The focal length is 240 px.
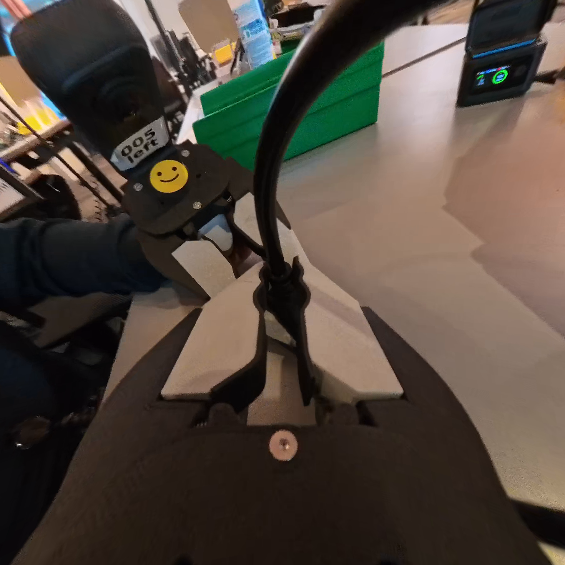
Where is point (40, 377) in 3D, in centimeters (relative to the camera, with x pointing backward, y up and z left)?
(-28.5, -11.5, 29.1)

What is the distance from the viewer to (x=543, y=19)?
0.917 feet

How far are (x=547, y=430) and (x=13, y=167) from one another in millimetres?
2571

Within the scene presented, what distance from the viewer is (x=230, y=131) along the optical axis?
34.5 centimetres

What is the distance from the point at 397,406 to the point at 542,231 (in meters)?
0.22

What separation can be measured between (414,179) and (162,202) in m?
0.26

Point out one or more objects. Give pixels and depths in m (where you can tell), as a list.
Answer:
- thick black power cord (272,171)
- tabletop (428,214): 0.227 m
- long green plastic box (321,101)
- lit colour screen (501,76): 0.291 m

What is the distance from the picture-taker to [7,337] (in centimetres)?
28.4

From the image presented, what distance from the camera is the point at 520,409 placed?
12.4 centimetres

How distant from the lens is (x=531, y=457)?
0.369 feet

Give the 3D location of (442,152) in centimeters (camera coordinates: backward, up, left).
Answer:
(-27.9, 15.3, -18.9)

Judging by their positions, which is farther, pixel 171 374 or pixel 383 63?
pixel 383 63

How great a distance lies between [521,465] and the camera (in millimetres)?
112

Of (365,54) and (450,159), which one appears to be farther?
(365,54)

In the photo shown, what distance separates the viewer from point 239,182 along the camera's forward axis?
0.561 feet

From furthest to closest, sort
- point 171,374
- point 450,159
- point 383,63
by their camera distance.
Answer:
point 383,63
point 450,159
point 171,374

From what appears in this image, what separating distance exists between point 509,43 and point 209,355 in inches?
18.60

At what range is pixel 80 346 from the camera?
46.0 cm
